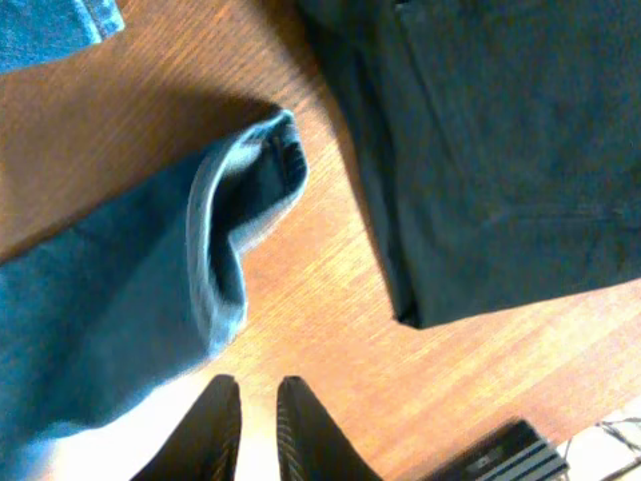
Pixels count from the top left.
Should the TCP slide left or right to align with the dark cloth near (x=489, y=148)?
a: right b: left
a: right

10 inches forward along the gripper axis — would that still leave it short of the dark cloth near (x=489, y=148)?
a: No b: Yes
a: No

by how far is the dark cloth near (x=489, y=148) above or below the gripper axis in the wrist cam image
a: down: 1.1 inches b: up: 1.1 inches
b: up: 1.1 inches

